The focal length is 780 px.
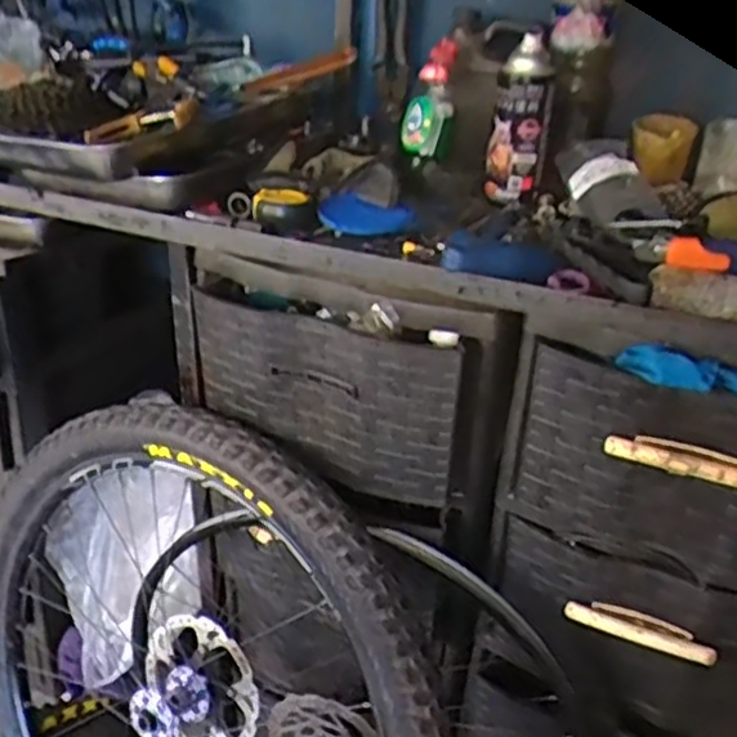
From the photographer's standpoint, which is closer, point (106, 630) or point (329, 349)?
point (329, 349)

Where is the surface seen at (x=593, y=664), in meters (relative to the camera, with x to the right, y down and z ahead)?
(0.233, 0.307, 0.807)

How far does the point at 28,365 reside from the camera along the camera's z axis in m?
1.06

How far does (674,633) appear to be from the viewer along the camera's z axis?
2.483 feet

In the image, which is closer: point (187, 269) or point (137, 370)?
point (187, 269)

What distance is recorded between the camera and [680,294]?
65.8 cm

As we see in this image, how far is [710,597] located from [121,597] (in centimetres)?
73.0

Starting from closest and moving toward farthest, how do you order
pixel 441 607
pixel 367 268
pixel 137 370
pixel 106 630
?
pixel 367 268, pixel 441 607, pixel 106 630, pixel 137 370

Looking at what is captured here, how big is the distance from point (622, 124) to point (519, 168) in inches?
7.77

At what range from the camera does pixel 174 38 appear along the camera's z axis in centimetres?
110.1

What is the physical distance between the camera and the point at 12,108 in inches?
32.23

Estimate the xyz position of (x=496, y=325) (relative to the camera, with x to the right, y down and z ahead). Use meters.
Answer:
(0.117, -0.039, 0.709)

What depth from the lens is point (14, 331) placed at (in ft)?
3.32

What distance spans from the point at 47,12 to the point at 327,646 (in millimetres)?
1015

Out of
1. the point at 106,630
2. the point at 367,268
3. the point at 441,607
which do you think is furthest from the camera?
the point at 106,630

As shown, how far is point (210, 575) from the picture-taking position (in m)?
1.05

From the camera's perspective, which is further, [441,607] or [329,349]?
[441,607]

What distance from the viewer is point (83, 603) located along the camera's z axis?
1.06 m

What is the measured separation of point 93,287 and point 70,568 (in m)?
0.41

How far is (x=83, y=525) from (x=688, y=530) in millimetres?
758

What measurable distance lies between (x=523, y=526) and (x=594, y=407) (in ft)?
0.56

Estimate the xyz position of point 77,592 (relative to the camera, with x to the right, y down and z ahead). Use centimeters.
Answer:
(-39.5, 30.4, 105.9)

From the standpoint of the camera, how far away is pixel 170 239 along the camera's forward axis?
789 millimetres
